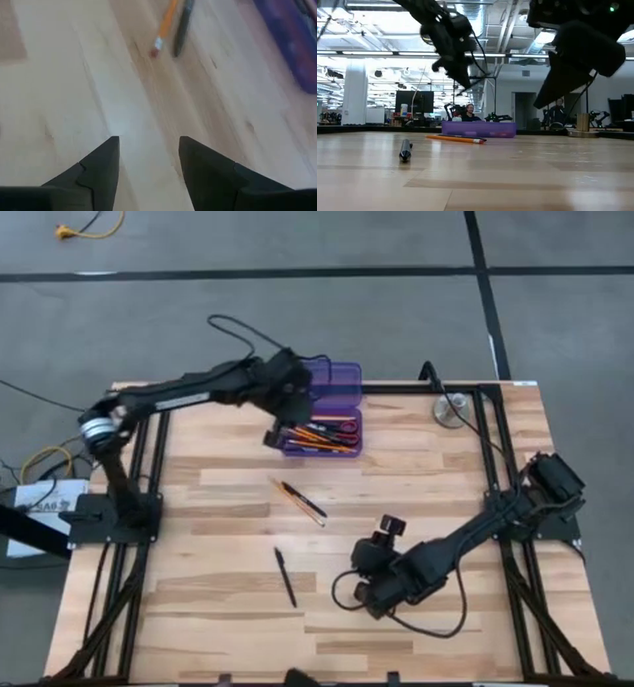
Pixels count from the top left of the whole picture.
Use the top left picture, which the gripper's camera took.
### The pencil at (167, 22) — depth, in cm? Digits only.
22.6

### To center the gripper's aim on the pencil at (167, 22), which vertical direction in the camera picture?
up

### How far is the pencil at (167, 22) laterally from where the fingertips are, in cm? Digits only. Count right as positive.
2.9

